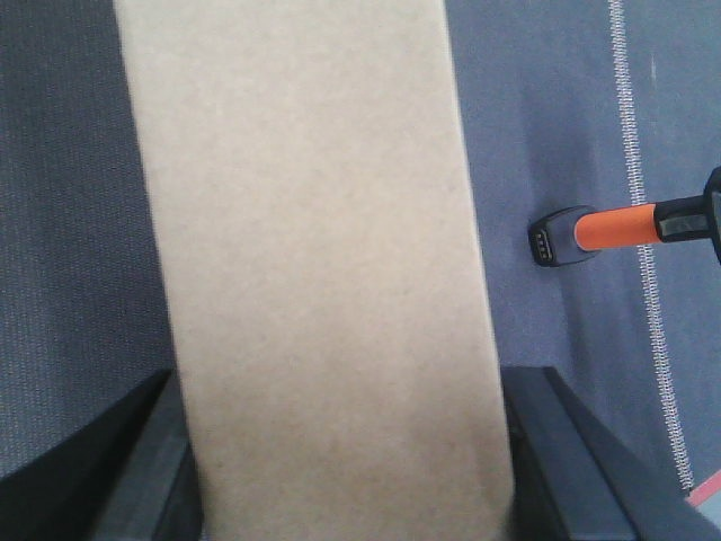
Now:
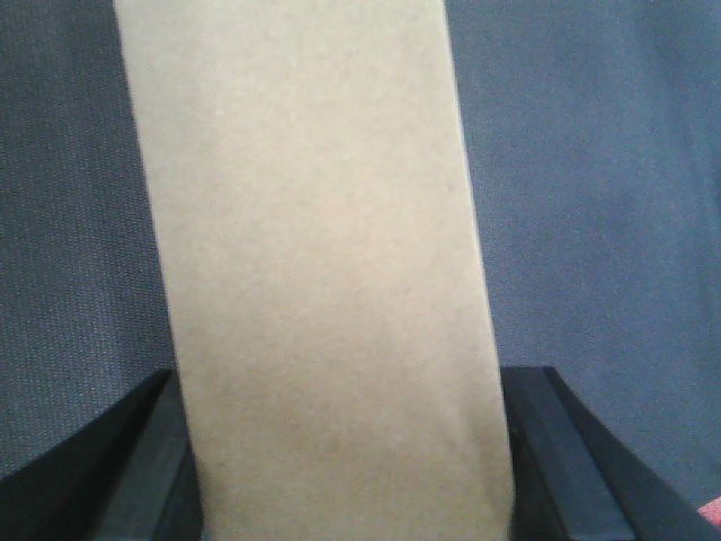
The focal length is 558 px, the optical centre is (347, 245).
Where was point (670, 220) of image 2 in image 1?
[575, 278]
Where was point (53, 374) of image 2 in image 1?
out of view
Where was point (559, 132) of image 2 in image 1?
[487, 191]
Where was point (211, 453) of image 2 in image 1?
moved
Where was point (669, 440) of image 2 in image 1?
hidden
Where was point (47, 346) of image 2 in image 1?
out of view
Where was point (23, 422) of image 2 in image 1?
out of view
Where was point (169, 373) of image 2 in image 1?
on the gripper
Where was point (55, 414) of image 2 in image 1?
out of view
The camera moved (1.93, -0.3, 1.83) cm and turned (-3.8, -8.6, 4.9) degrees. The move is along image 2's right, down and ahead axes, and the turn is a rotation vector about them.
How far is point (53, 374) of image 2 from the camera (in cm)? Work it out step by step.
Match in image 1: out of view, so can't triangulate
Estimated depth ≈ 25.4 cm
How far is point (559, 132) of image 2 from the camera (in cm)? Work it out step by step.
Match in image 1: (487, 191)
Lens distortion: small
Without the rotation = (487, 191) rotated by (3.8, 8.6, -4.9) degrees = (575, 133)
Shift in x = 575 - 559 = 16 px
Pixels from centre = 575 - 347 = 228 px
Depth = (focal length * move right - pixels from centre * move ahead) / shift = (558 * 1.93 - 228 * 1.83) / 16 = (1076.94 - 417.24) / 16 = 659.7 / 16 = 41.2 cm
